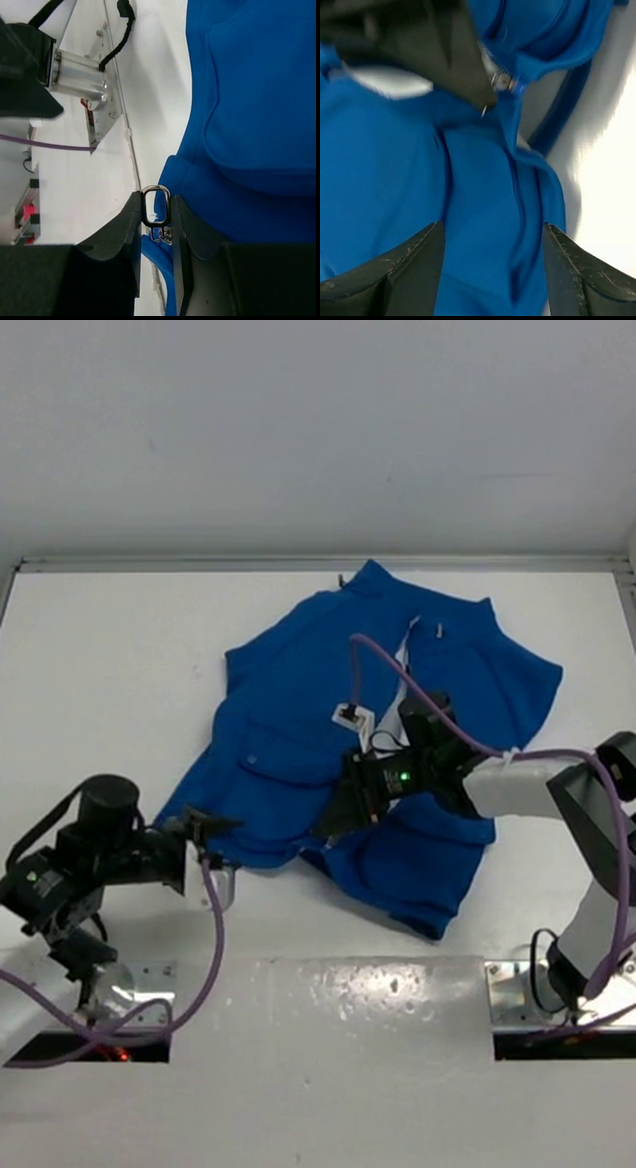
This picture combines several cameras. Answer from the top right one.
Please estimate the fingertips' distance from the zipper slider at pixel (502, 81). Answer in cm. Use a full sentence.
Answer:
The gap between the jaw tips and the zipper slider at pixel (502, 81) is about 11.4cm.
